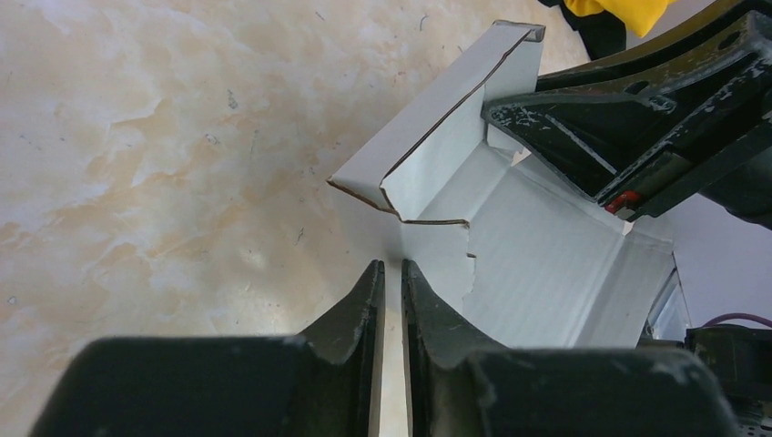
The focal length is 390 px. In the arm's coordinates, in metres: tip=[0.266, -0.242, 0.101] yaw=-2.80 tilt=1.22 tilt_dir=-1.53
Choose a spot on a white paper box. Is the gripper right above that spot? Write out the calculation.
White paper box: at (529, 259)
Spot straight below the gripper: (291, 284)
Gap right in the image ≈ 0.099 m
Gap up in the image ≈ 0.014 m
Image right, in the arm's axes = (cos(yaw), sin(yaw)) = (cos(-2.80), sin(-2.80)) = (-0.942, -0.335)
Image up, in the arm's axes = (-sin(yaw), cos(yaw)) = (0.335, -0.942)
Move = gap right * image right + gap up * image up = 0.099 * (-0.942, -0.335) + 0.014 * (0.335, -0.942) = (-0.089, -0.046) m
Goal = tip + move = (0.266, -0.242) + (-0.089, -0.046) = (0.177, -0.288) m
Distance to move = sqrt((-0.089)^2 + (-0.046)^2) = 0.100 m
Lined up (within 0.02 m)? 0.100 >= 0.02, so no
